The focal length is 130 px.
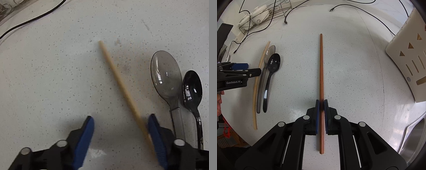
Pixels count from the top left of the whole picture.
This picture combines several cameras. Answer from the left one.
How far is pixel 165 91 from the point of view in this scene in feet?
0.376

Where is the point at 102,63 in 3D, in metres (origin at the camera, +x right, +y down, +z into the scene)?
(-0.003, -0.023, 0.140)

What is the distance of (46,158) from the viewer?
0.070 meters

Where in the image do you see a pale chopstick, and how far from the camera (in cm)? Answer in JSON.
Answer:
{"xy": [120, 83], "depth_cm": 13.3}

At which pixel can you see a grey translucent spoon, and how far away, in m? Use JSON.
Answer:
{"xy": [165, 76], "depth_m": 0.116}

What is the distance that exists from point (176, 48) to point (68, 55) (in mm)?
129

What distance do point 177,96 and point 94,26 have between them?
4.98 inches

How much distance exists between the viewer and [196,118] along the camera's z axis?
0.107 m

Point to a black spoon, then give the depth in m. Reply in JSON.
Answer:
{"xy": [192, 87], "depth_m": 0.107}

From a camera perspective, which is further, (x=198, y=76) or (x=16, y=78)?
(x=16, y=78)

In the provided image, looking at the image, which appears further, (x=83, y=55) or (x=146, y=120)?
(x=83, y=55)

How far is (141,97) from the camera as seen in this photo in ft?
0.418

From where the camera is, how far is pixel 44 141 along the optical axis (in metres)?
0.132

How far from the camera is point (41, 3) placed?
0.588 ft

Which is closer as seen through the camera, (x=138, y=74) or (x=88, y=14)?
(x=138, y=74)

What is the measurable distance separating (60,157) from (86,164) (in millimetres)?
70

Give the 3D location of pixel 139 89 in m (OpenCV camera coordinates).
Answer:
(0.036, 0.005, 0.129)

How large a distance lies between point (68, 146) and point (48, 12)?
0.189 meters

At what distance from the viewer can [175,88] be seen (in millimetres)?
114

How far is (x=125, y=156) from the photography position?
11.8 cm
